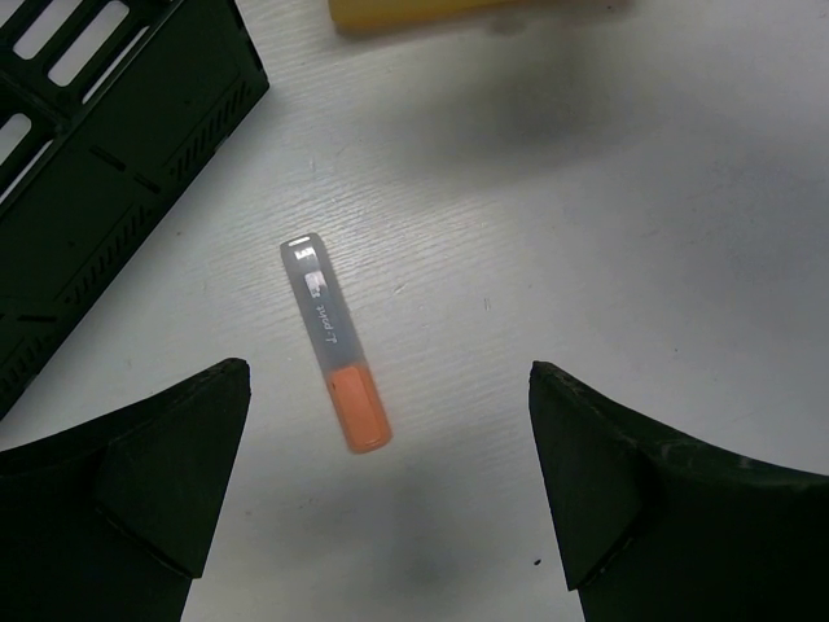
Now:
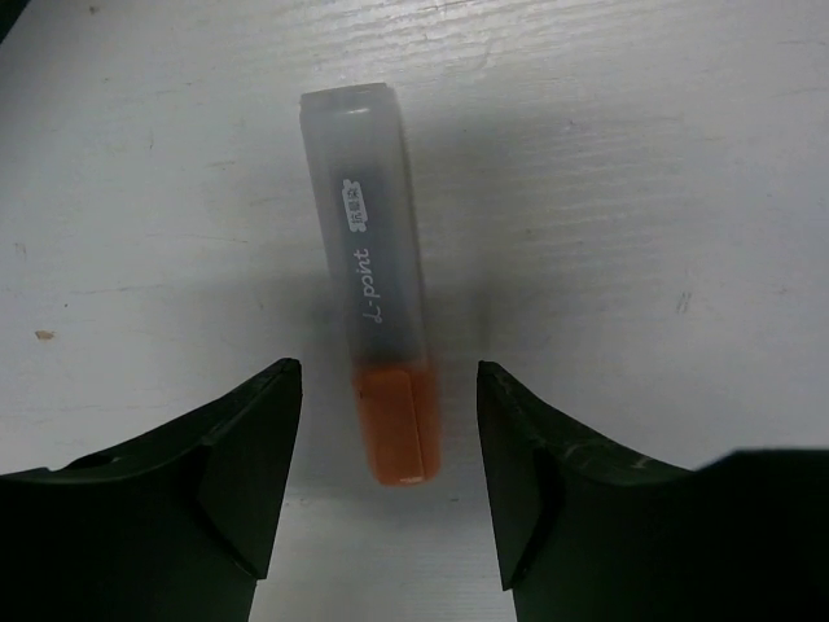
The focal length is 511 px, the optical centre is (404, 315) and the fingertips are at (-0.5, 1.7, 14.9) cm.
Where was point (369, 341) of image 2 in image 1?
[331, 355]
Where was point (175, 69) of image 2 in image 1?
[218, 250]
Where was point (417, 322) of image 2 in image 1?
[356, 342]
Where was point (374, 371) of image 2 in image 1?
[337, 370]
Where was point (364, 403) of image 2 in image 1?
[335, 393]
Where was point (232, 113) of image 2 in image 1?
[247, 262]
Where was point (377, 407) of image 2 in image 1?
[343, 393]
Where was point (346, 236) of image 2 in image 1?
[310, 301]
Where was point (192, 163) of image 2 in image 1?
[227, 292]
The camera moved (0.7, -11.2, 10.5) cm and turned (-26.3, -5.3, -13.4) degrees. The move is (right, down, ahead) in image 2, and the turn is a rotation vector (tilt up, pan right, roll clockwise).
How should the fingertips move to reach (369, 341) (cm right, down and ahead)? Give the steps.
In image 1: (331, 355)
Lens distortion: small
Corrected for the turn = (331, 355) rotated by (26.3, 5.3, 13.4) degrees = (397, 99)
Disparity in y = 99 - 341 = -242 px
Pixels from centre = 99 - 315 = -216 px
Depth = (focal length * move down - pixels from centre * move ahead) / disparity = (511 * (-11.2) - (-216) * 10.5) / (-242) = (-5723.2 - (-2268)) / (-242) = -3455.2 / (-242) = 14.3 cm
Right of the camera = (x - centre x) * depth / focal length = (369 - 404) * 14.3 / 511 = -1.0 cm
Down from the camera = (y - centre y) * depth / focal length = (341 - 315) * 14.3 / 511 = 0.7 cm
Offset = (right, down, depth) - fingertips = (-1.0, 0.7, 14.3) - (-0.5, 1.7, 14.9) = (-0.5, -1.0, -0.6) cm
Between the fingers? maybe
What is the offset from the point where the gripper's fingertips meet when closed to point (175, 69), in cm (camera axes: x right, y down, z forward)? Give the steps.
In image 1: (218, 250)
Lens distortion: small
Corrected for the turn = (218, 250) rotated by (26.3, 5.3, 13.4) degrees = (292, -63)
Disparity in y = -63 - 69 = -132 px
Pixels from centre = -63 - 315 = -378 px
Depth = (focal length * move down - pixels from centre * move ahead) / disparity = (511 * (-11.2) - (-378) * 10.5) / (-132) = (-5723.2 - (-3969)) / (-132) = -1754.2 / (-132) = 13.3 cm
Right of the camera: about -6.1 cm
Down from the camera: about -6.5 cm
Offset = (right, down, depth) - fingertips = (-6.1, -6.5, 13.3) - (-0.5, 1.7, 14.9) = (-5.6, -8.2, -1.6) cm
Between the fingers? no
